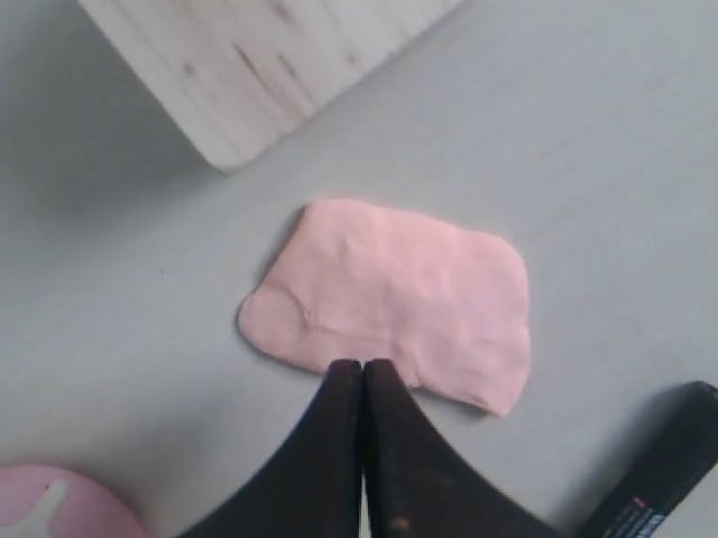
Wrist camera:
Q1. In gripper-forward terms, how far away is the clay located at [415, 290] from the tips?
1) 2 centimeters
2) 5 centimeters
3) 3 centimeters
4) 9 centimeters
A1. 3

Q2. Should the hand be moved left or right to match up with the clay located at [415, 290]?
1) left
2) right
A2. 2

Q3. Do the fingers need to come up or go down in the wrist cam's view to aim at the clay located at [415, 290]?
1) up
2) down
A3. 1

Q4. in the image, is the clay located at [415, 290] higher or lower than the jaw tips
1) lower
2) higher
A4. 2

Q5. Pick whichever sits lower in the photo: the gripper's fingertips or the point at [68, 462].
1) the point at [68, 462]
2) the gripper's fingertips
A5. 1

